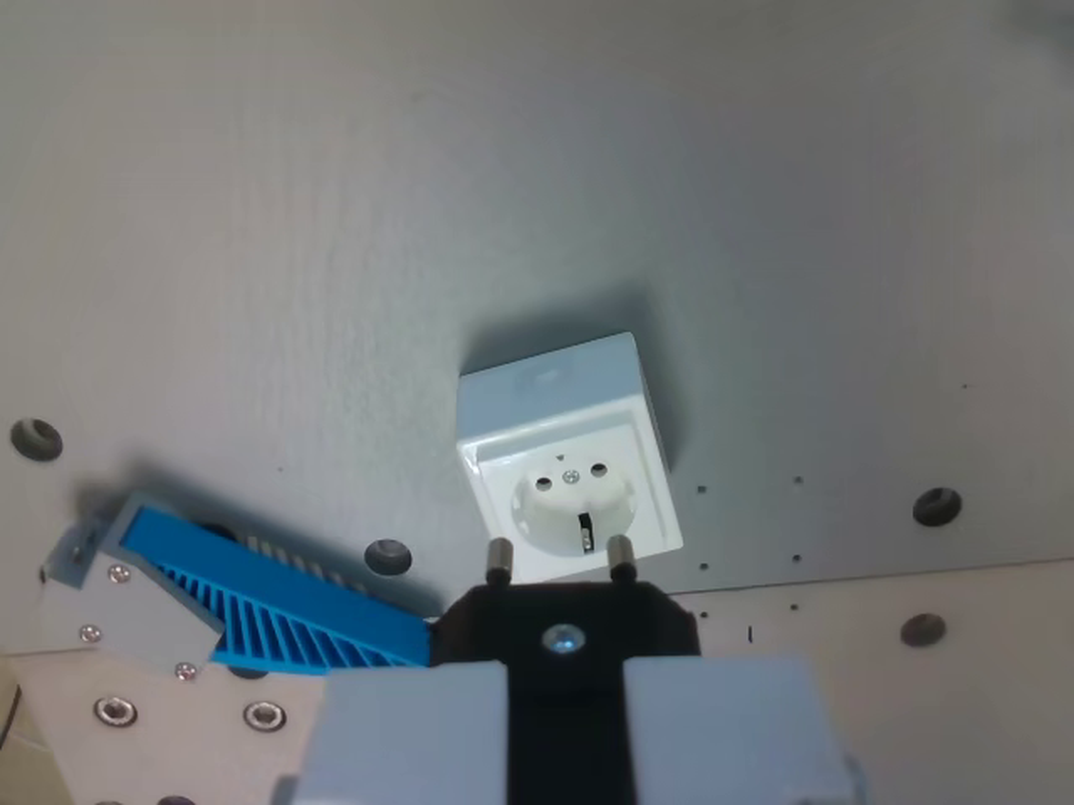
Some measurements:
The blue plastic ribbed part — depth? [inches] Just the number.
14.3
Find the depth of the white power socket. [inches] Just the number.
12.4
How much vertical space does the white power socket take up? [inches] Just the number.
1.9
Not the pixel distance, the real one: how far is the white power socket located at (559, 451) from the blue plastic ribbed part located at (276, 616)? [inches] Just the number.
4.9
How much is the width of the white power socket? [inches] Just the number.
2.4
